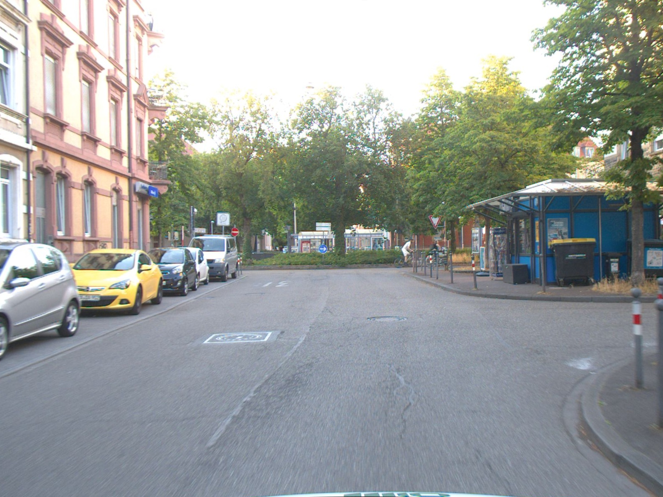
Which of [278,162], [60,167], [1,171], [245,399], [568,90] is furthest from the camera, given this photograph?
[278,162]

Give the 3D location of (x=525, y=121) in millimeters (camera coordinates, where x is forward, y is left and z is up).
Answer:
(16698, -4902, 3058)

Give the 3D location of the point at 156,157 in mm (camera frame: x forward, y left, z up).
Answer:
(38761, 10021, 4981)

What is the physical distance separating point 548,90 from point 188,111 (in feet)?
82.2

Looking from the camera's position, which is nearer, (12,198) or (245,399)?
(245,399)

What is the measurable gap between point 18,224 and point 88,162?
5773mm

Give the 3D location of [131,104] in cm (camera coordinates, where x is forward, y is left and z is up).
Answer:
(3142, 926, 634)

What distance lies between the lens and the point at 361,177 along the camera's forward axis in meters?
44.7

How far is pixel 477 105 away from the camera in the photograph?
29664mm

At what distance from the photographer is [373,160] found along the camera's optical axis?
143 ft

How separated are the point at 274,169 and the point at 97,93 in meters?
24.3

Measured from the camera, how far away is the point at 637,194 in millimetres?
17065

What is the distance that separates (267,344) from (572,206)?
13.1 meters

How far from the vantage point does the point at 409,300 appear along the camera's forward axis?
58.4 ft

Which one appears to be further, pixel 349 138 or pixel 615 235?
pixel 349 138

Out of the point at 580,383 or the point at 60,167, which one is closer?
the point at 580,383

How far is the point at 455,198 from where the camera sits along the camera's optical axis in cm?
2978

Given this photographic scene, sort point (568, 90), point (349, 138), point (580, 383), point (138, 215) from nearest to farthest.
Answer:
point (580, 383) < point (568, 90) < point (138, 215) < point (349, 138)

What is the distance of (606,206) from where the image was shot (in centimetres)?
2009

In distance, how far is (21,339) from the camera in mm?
10226

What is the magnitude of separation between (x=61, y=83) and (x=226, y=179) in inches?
860

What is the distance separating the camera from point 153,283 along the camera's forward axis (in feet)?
56.7

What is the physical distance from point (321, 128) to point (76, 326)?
37.7m
